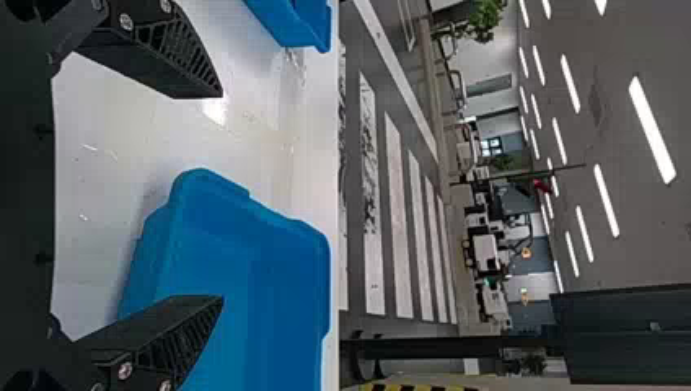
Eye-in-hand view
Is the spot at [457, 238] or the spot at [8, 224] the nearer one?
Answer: The spot at [8, 224]
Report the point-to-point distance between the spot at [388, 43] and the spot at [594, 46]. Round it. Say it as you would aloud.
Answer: Three hundred six centimetres
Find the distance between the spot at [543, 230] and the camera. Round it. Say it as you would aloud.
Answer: Eight hundred seventy-six centimetres
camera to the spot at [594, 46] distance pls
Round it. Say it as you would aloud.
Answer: Five hundred fourteen centimetres
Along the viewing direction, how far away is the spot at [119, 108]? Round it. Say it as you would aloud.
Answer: Thirty-one centimetres
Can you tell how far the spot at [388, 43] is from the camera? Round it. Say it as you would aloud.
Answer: Four hundred eighty-six centimetres
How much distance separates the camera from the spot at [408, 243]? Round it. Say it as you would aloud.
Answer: Four hundred six centimetres
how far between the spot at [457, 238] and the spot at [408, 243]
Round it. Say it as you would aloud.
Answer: Three hundred eighty-four centimetres
